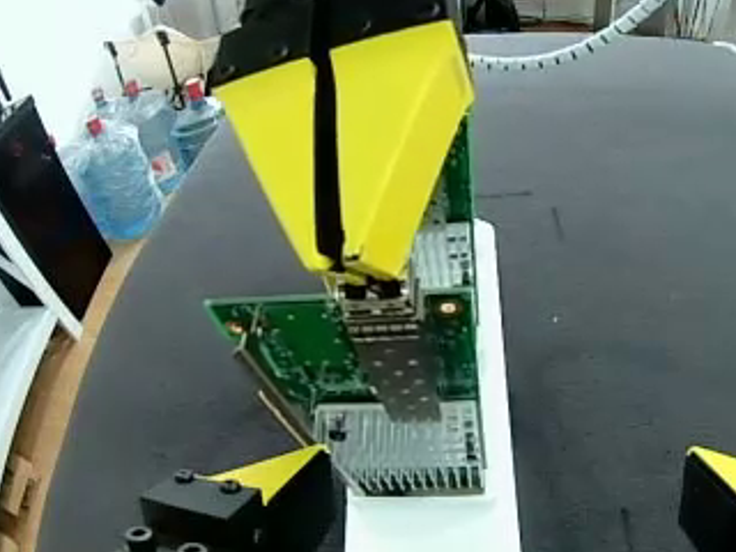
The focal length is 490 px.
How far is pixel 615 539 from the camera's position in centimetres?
17.6

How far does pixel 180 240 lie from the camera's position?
1.300 feet

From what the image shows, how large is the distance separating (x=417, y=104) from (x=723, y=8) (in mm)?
2445

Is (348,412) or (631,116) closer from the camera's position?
(348,412)

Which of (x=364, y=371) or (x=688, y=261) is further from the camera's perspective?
(x=688, y=261)

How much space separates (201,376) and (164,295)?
0.091 meters

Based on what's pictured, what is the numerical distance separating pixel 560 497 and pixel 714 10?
2459mm

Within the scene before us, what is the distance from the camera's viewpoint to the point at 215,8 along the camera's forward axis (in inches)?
111.05

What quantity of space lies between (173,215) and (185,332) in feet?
0.489

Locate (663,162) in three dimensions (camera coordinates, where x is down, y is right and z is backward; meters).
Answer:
(-0.101, 0.247, -0.349)

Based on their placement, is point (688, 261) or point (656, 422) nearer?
point (656, 422)

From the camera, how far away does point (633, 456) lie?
7.87 inches

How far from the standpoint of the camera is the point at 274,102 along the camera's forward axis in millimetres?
92

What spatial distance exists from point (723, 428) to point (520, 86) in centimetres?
40.6

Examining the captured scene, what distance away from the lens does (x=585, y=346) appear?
0.822 feet

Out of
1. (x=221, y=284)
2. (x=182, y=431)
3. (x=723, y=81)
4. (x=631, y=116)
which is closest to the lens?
(x=182, y=431)

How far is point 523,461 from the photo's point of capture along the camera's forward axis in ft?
0.705

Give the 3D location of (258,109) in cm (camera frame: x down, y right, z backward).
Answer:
(-3.3, -2.4, -9.3)

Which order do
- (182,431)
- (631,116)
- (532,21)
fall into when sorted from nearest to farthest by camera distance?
(182,431), (631,116), (532,21)

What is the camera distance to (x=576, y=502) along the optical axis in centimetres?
19.3

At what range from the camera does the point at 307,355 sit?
12.4cm

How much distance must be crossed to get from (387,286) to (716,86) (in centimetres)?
56.8

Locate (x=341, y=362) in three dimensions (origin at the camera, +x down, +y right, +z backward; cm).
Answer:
(2.2, -0.7, -12.5)
